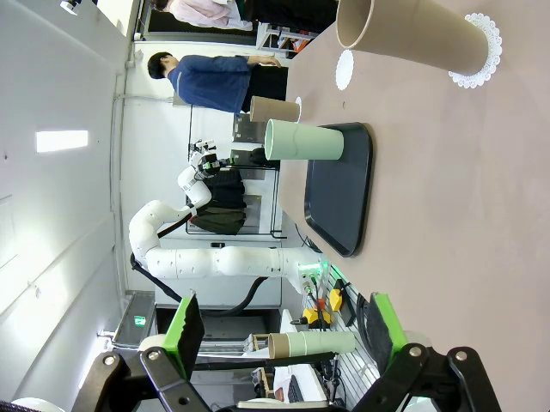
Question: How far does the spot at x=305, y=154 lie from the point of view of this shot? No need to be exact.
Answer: 25 inches.

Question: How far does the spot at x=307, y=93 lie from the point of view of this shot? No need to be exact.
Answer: 35 inches.

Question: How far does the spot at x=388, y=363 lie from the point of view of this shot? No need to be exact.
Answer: 4 inches.

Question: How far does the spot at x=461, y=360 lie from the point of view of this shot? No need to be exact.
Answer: 3 inches.

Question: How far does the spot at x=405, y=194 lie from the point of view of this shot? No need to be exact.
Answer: 17 inches.

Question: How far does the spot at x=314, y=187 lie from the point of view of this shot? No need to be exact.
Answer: 32 inches.

